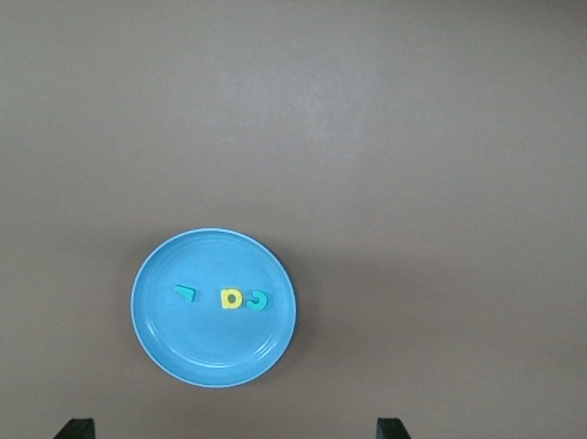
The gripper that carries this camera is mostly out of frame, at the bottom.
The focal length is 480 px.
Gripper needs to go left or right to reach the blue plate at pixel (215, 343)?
Left
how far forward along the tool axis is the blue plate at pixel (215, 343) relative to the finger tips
427 mm
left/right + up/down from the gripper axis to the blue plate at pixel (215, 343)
Left by 56 mm, down by 96 mm
